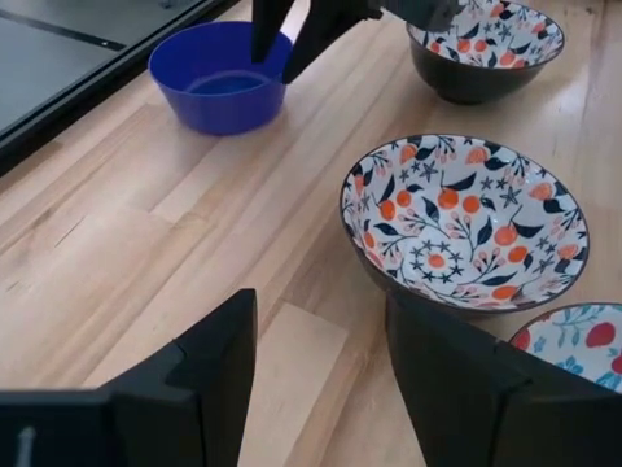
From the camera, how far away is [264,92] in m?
0.320

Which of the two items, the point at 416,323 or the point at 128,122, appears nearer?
the point at 416,323

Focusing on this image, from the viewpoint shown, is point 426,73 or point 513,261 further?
point 426,73

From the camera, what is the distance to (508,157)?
0.247m

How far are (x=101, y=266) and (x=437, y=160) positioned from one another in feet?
0.725

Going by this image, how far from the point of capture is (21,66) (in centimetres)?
205.6

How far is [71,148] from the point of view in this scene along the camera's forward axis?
1.097 feet

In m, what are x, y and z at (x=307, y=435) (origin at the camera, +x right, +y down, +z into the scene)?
(-0.002, 0.097, 0.201)

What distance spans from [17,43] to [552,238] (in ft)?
9.327

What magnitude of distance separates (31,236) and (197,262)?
4.75 inches

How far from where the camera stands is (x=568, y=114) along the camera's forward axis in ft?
1.191

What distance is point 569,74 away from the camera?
1.319 feet

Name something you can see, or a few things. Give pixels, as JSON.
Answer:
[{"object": "blue bowl", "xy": [220, 84]}]

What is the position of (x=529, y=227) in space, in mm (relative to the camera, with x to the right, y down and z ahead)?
(122, -3, 242)

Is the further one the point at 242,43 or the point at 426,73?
the point at 242,43

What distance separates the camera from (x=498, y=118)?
35.9 cm

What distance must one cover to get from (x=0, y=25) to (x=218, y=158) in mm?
2900

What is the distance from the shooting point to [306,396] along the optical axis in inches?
8.39
